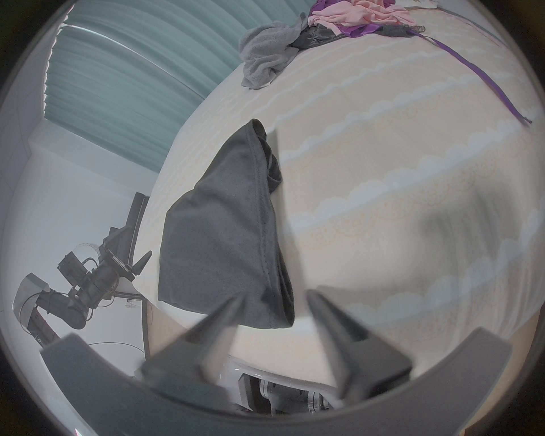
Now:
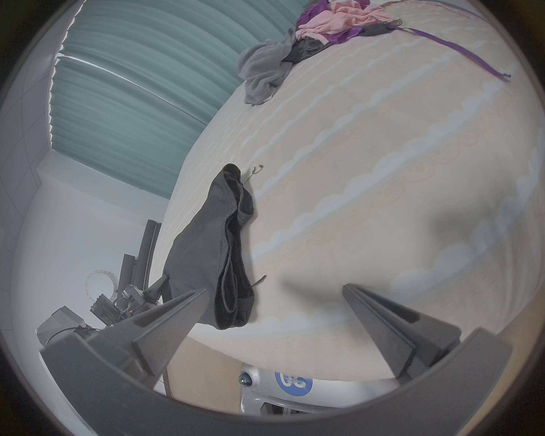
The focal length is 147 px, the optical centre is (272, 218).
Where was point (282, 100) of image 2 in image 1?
[279, 91]
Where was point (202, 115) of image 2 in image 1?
[200, 88]
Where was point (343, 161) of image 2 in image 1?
[322, 177]
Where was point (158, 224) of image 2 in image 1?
[146, 197]
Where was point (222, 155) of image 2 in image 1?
[211, 138]
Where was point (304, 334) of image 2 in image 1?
[261, 333]
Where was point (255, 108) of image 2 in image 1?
[251, 92]
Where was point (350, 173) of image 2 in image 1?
[326, 192]
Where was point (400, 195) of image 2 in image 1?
[369, 228]
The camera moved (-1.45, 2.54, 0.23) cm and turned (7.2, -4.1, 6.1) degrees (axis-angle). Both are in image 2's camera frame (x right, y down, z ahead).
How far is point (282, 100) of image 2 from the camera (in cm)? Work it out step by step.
Match in image 1: (279, 91)
Lens distortion: too large to triangulate
Depth by eye ≈ 24.0 cm
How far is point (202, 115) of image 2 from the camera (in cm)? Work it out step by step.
Match in image 1: (200, 88)
Lens distortion: too large to triangulate
Depth by eye ≈ 129.2 cm
